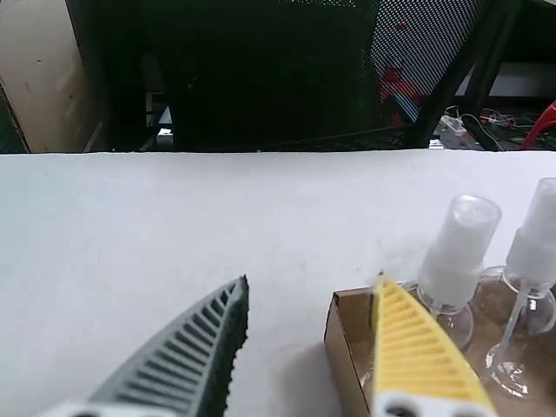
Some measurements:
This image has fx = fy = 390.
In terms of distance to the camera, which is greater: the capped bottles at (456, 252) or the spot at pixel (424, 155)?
The spot at pixel (424, 155)
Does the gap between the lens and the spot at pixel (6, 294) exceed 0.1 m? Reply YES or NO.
YES
